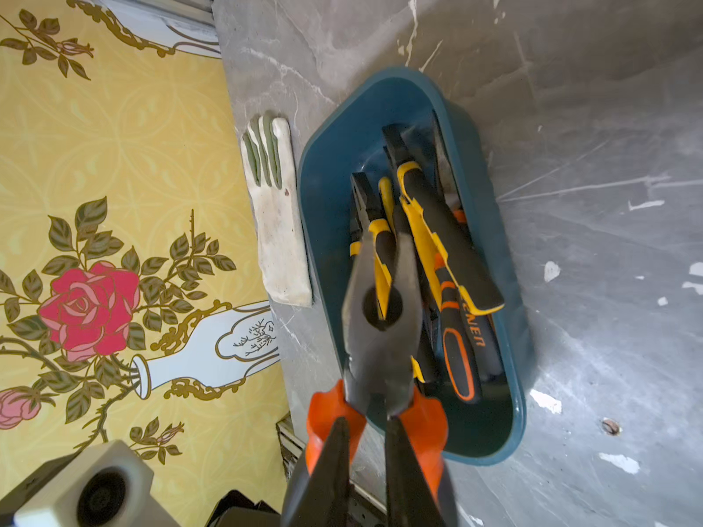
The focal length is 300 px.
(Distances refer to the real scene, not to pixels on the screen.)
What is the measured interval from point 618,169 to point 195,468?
65.8cm

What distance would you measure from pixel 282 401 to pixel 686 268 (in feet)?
2.025

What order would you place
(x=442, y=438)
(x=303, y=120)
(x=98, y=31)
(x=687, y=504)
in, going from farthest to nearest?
(x=98, y=31)
(x=303, y=120)
(x=687, y=504)
(x=442, y=438)

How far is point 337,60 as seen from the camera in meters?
0.300

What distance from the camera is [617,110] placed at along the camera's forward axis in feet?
0.510

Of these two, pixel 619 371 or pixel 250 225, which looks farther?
pixel 250 225

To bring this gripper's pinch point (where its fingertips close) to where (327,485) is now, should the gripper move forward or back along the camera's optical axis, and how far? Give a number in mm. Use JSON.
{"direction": "back", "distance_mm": 27}

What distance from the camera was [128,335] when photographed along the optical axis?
0.460 m

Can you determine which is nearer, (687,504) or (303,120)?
(687,504)

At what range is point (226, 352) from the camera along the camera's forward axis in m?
0.548

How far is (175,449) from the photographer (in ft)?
1.618

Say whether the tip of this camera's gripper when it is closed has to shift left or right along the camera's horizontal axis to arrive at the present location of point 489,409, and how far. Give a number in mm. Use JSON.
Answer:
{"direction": "right", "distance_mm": 89}

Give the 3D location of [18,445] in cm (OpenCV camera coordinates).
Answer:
(-42.0, 21.4, 38.7)

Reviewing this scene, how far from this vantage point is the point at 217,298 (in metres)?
0.541

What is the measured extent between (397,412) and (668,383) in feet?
0.578

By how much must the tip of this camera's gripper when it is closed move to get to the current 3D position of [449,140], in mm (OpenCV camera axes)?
(50, -113, 64)

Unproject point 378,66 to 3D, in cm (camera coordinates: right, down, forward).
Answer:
(2.4, -16.4, 26.5)

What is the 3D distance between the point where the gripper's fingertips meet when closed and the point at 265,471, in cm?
61.7

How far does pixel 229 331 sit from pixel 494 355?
494 mm

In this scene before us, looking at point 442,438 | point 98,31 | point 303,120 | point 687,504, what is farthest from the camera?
point 98,31

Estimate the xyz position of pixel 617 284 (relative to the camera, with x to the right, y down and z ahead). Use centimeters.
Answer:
(15.5, 1.1, 16.8)

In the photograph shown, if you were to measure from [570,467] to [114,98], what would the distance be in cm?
67.9

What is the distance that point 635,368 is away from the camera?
0.551 ft

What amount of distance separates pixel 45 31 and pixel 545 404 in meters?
0.708

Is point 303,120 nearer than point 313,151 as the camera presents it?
No

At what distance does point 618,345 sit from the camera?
6.78 inches

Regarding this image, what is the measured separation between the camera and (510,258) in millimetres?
201
